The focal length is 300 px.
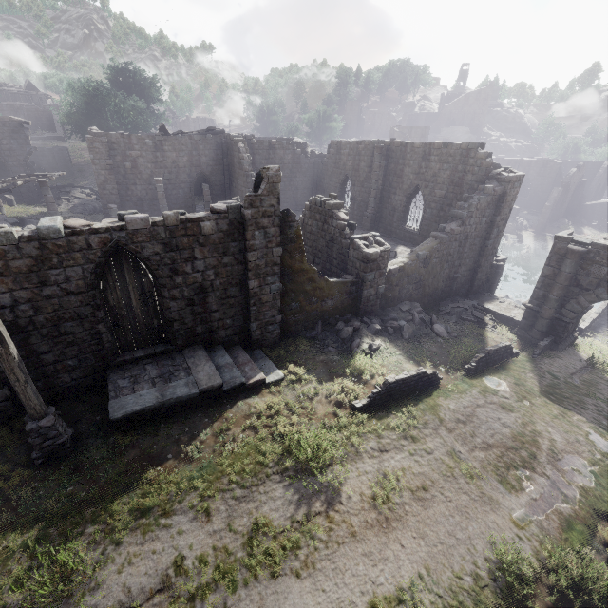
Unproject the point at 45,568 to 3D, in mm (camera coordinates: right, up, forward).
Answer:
(-4780, -4885, 5613)

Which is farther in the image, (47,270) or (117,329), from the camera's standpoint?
(117,329)

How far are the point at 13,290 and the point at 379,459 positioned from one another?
35.1ft

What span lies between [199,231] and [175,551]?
322 inches

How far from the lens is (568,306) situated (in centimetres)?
1479

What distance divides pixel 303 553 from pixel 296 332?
8412 millimetres

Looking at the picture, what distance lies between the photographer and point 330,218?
51.9ft

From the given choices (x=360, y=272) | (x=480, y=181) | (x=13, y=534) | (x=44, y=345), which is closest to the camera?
(x=13, y=534)

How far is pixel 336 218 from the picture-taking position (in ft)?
50.4

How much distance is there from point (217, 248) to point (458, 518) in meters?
10.0

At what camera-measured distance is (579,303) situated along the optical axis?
1441cm

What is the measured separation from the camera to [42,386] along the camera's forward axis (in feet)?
30.3

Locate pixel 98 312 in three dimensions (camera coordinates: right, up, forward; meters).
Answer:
(-6.26, -0.25, 9.25)

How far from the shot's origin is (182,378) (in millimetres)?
9930

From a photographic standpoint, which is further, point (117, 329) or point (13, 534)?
point (117, 329)

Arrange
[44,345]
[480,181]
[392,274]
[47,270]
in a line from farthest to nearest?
[480,181] > [392,274] > [44,345] > [47,270]

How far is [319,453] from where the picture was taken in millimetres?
8352

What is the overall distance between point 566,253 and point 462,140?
77565mm

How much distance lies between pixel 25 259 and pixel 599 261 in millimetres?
21106

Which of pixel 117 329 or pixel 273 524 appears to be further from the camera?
pixel 117 329

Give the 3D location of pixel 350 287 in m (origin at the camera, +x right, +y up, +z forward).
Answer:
(2.15, 0.78, 14.21)

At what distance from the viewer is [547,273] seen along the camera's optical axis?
1521 cm

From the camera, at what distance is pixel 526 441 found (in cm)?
941
